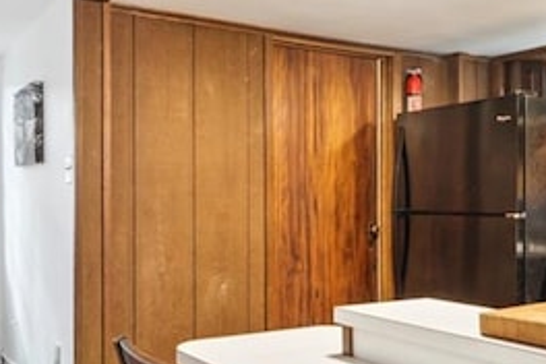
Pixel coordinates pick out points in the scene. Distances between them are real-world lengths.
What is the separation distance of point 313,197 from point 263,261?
1.60ft

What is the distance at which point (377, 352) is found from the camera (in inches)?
66.0

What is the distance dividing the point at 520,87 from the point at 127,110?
2.68m

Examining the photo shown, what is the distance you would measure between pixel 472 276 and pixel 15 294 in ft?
8.72

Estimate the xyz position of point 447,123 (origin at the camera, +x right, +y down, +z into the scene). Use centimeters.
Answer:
(92, -31, 365)

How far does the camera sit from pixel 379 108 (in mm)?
4116

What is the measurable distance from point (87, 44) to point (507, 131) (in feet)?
6.63

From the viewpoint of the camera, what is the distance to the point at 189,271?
3.34m

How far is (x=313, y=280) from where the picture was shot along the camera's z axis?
3.79 meters

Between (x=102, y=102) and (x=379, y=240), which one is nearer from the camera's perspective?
(x=102, y=102)

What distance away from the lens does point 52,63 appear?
10.7 ft

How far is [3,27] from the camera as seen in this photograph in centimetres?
367

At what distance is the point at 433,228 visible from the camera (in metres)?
3.72

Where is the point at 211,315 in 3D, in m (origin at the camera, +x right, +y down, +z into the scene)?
(-0.32, 0.69, 3.41)

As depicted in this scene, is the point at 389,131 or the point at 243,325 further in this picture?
the point at 389,131

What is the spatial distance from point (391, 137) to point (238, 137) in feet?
3.52

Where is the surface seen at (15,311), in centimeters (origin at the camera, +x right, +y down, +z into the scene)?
(-158, 79, 401)

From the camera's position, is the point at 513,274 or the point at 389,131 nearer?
the point at 513,274

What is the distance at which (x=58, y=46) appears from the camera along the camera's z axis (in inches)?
125

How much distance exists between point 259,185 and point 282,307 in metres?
0.68

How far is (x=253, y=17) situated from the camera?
3454 mm
